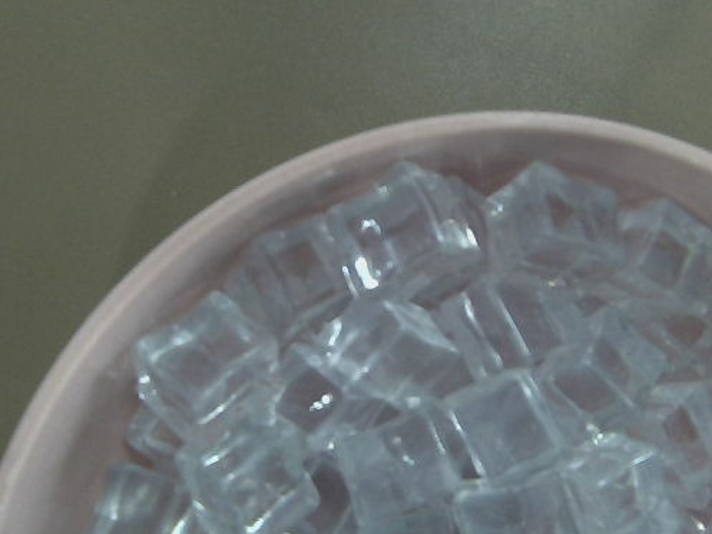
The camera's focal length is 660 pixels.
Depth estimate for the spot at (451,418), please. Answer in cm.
15.7 cm
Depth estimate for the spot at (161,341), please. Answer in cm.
16.0 cm
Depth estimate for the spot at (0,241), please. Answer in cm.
20.7 cm
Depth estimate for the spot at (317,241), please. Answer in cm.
16.3 cm
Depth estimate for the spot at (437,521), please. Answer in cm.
15.3 cm
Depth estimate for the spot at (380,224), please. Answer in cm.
16.3 cm
